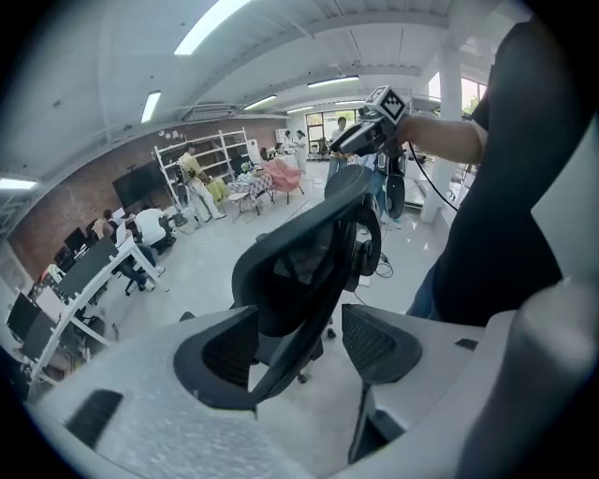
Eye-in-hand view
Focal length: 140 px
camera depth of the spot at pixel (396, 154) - 28.1 cm
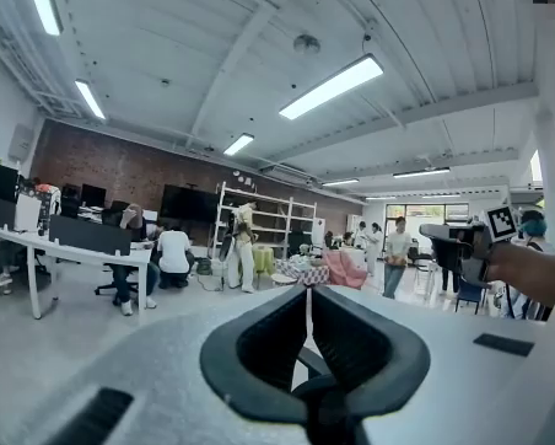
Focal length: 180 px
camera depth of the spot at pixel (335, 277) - 287.7 cm
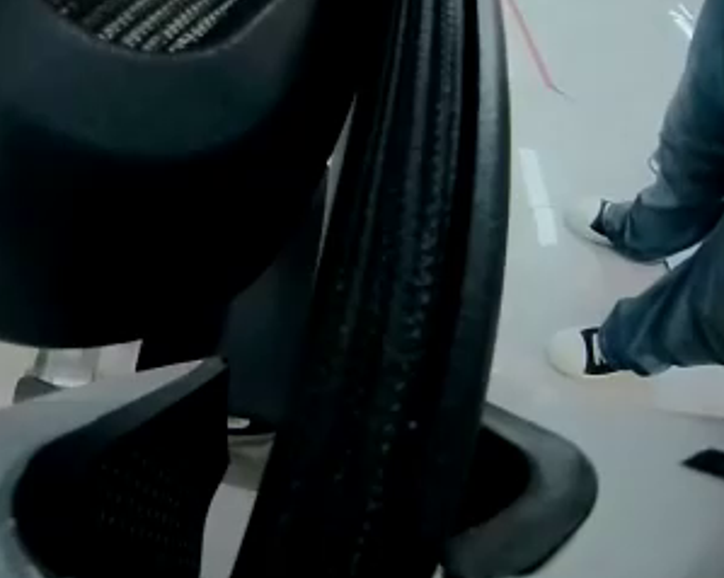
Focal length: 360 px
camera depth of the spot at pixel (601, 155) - 106.7 cm
